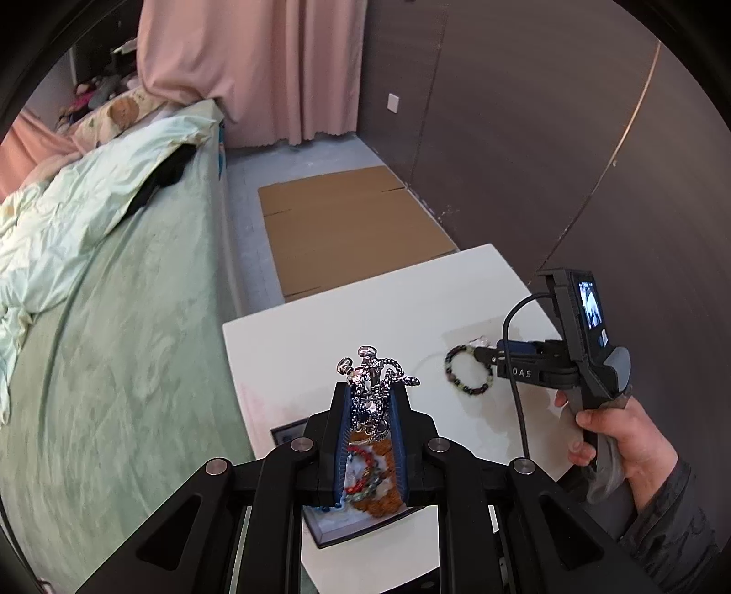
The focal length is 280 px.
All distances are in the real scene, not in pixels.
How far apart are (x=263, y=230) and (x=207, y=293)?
2.528ft

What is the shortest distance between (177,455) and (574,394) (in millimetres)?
414

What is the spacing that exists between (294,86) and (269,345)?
55.79 inches

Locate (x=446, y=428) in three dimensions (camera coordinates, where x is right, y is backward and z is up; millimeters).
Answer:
(89, -291, -124)

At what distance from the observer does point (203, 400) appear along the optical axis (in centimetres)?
28.1

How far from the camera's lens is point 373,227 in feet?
3.57

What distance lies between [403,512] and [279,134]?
1.73 metres

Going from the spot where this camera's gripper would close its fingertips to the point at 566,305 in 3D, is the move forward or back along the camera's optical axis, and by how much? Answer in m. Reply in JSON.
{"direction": "forward", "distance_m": 0.064}

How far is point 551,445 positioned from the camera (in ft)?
0.91

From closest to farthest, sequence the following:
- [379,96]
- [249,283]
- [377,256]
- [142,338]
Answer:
[142,338] → [249,283] → [377,256] → [379,96]

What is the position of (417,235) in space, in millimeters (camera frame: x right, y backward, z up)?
(199, -1085, 329)

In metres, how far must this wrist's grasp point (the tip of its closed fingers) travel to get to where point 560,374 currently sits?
0.18

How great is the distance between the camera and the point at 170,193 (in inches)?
18.97

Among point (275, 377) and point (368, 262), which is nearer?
point (275, 377)

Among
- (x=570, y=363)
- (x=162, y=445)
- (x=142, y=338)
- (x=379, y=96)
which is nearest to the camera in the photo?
(x=570, y=363)

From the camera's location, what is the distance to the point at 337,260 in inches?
39.00

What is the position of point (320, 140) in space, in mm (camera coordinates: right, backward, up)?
(-291, -1487, 1108)

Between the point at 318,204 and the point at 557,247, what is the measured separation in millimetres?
951

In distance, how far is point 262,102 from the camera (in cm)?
106.7

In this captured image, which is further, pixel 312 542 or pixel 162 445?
pixel 162 445

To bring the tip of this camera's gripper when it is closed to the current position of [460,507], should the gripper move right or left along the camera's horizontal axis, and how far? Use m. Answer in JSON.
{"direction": "right", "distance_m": 0.023}

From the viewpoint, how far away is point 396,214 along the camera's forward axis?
44.91 inches

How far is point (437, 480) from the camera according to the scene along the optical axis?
68 millimetres

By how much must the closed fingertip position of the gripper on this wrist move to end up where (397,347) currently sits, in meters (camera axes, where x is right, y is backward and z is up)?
(0.037, -0.207, -0.001)

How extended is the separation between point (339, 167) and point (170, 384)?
53.63 inches

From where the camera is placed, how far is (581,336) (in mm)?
186

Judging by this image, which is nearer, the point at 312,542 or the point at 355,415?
the point at 355,415
